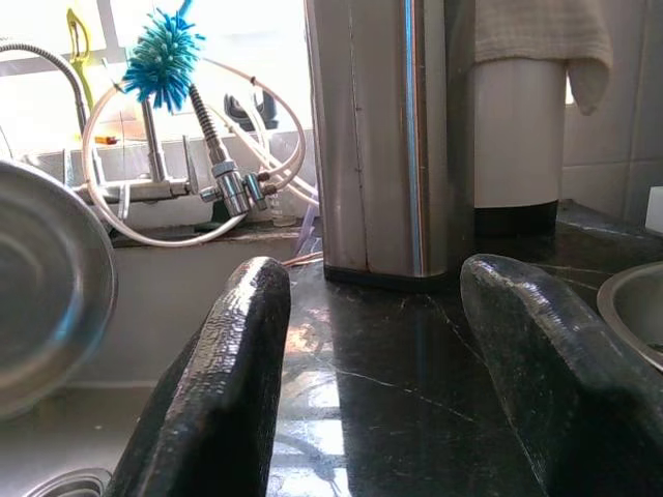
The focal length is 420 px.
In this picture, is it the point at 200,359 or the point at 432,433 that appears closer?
the point at 200,359

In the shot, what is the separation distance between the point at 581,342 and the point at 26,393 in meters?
0.419

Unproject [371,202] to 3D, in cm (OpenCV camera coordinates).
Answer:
(3.3, -3.2, 31.3)

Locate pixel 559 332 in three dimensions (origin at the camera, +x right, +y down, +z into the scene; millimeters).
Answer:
(36, 14, 63)

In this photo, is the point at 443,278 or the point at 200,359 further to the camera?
the point at 443,278

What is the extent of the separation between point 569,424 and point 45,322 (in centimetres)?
41.1

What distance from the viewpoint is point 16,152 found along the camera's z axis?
2.056 feet

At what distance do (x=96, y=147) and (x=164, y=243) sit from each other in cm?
19.7

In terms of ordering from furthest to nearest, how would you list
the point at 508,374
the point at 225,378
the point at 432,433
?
the point at 432,433, the point at 508,374, the point at 225,378

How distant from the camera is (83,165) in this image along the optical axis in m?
0.558

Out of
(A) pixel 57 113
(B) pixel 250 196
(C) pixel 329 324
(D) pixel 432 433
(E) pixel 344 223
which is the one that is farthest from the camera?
(A) pixel 57 113

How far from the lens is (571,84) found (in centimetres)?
39.5

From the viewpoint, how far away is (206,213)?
59.6cm

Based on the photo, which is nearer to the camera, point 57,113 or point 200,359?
point 200,359

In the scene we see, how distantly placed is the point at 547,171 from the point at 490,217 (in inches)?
2.86

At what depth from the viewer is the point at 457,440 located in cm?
16.3

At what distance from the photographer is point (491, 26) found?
1.237ft

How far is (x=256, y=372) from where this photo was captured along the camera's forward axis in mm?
64

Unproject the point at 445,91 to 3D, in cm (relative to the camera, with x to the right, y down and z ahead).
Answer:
(8.4, -10.8, 29.1)

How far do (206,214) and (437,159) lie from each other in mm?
392

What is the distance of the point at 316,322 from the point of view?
0.278 metres

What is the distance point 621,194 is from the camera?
55.3 cm

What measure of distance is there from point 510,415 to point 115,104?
2.063 feet
